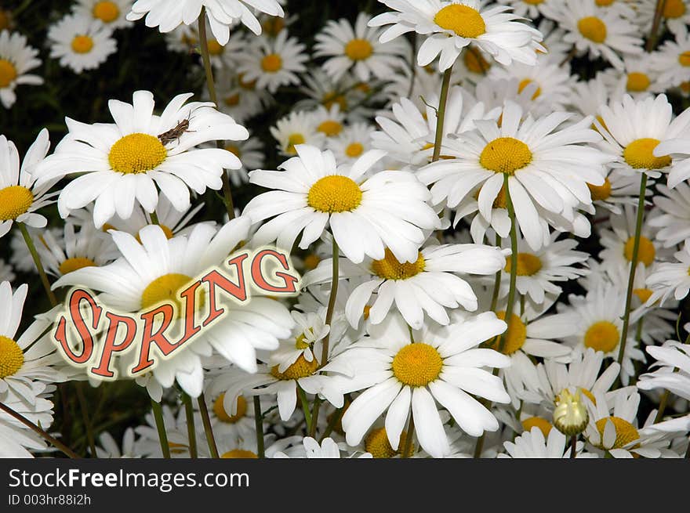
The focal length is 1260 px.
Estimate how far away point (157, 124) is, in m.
0.450
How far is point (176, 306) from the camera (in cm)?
39.2
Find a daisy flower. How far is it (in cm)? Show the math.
Pixel: (164, 283)
Endpoints: (110, 232), (274, 347)
Span in the image = √((274 − 110)² + (347 − 232)²) = 200 px
Physical span ≈ 6.4 cm
Distance from the camera = focal length × physical span ÷ span in the image = 1260 × 6.4 ÷ 200 = 40.3 cm
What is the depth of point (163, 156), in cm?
43.4
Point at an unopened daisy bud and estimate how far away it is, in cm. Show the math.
Pixel: (570, 413)
Endpoints: (567, 388), (571, 435)
Span in the image = √((571 − 567)² + (435 − 388)²) = 47 px
Physical span ≈ 1.5 cm
Distance from the camera = focal length × physical span ÷ span in the image = 1260 × 1.5 ÷ 47 = 40.2 cm
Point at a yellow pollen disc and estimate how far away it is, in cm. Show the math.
Pixel: (136, 153)
Endpoints: (108, 159), (165, 148)
Span in the image = √((165 − 108)² + (159 − 148)²) = 58 px
Physical span ≈ 2.0 cm
Distance from the camera = focal length × physical span ÷ span in the image = 1260 × 2.0 ÷ 58 = 43.4 cm
